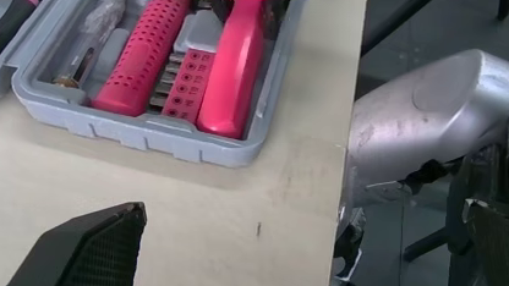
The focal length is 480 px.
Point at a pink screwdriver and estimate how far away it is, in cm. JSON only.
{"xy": [125, 94], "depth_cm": 21.9}
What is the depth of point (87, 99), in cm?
22.0
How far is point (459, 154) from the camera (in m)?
0.368
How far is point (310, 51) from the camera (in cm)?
27.7
